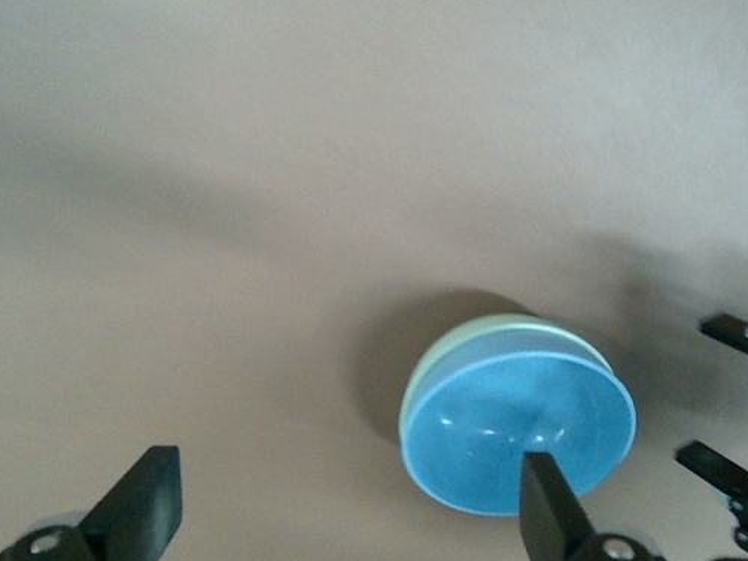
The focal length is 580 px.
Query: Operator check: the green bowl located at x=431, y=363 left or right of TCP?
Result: Right.
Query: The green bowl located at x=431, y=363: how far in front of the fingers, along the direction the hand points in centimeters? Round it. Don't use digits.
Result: Seventeen centimetres.
